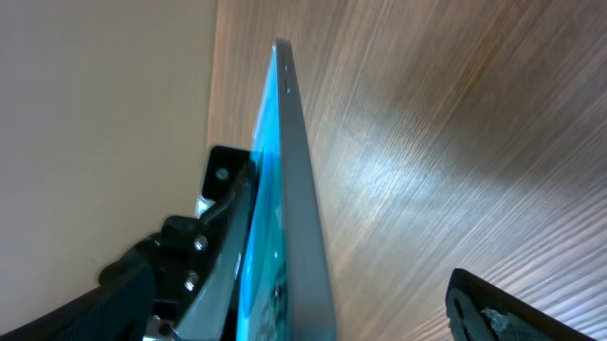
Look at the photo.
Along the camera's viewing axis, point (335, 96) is 38.1cm out.
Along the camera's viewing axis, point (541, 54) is 23.2cm out.
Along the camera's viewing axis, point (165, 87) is 51.3cm out.
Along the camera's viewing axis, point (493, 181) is 28.4cm out.
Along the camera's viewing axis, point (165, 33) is 45.7cm out.
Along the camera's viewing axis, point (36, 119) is 40.5cm out.
